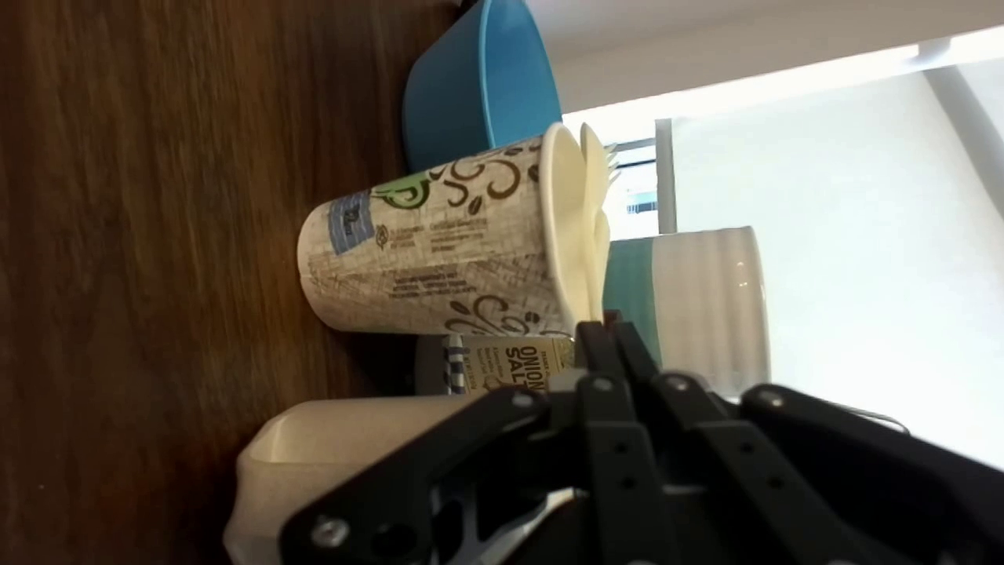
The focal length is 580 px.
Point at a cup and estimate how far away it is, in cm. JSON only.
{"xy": [441, 253], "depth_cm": 21.5}
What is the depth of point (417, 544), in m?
0.086
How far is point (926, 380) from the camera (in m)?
1.031
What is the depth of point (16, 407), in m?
0.145
